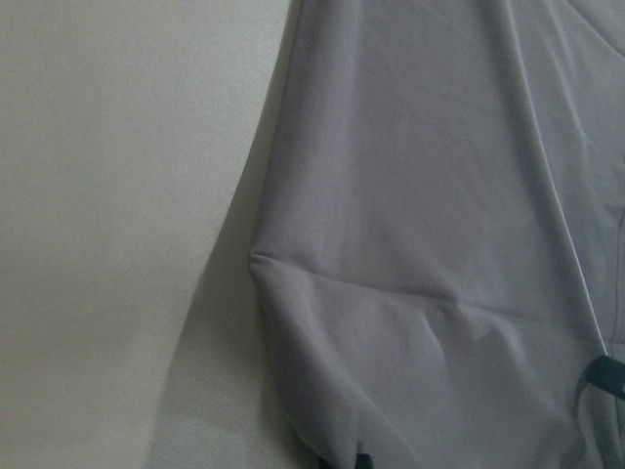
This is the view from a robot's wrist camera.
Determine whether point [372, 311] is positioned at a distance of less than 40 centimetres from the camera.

Yep

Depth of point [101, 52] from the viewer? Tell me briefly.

Depth: 17.2 centimetres.

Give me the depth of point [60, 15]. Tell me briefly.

That's 16.5 centimetres.

